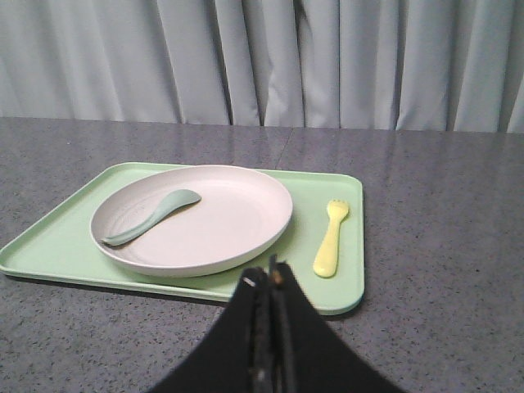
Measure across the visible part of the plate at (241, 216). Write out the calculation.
True size ≈ 21.7 cm
Edges: (91, 236), (293, 207)
Size in the image = √((293 − 91)² + (236 − 207)²) = 204 px
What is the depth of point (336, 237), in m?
0.442
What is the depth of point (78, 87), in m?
0.877
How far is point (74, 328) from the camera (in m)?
0.349
